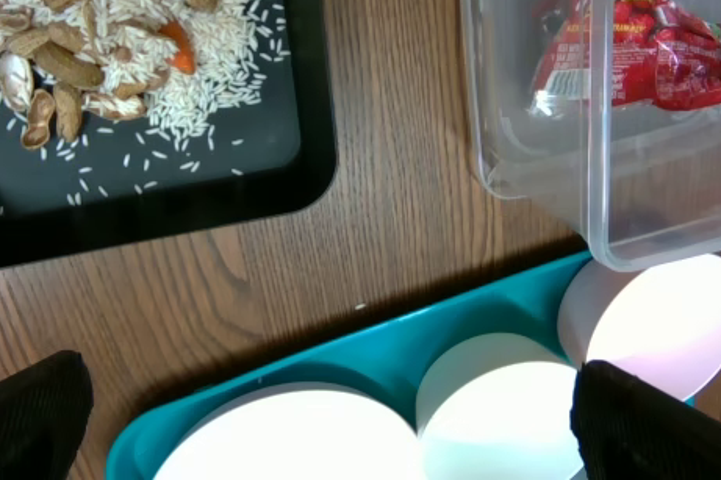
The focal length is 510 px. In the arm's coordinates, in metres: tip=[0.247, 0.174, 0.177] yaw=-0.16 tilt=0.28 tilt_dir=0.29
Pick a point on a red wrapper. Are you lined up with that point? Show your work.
Red wrapper: at (687, 60)
Going straight down, the gripper lands at: (241, 151)
Offset right in the image: about 0.247 m
Offset up in the image: about 0.047 m
Image right, in the arm's axes = (cos(yaw), sin(yaw)) = (cos(-0.16), sin(-0.16)) = (0.987, -0.159)
Image up, in the arm's axes = (-sin(yaw), cos(yaw)) = (0.159, 0.987)
Move = offset right * image right + offset up * image up = 0.247 * (0.987, -0.159) + 0.047 * (0.159, 0.987) = (0.251, 0.007) m
New position = tip + move = (0.247, 0.174) + (0.251, 0.007) = (0.498, 0.181) m
Distance to move = sqrt(0.251^2 + 0.007^2) = 0.251 m
Lined up (within 0.02 m)? 0.251 >= 0.02, so no
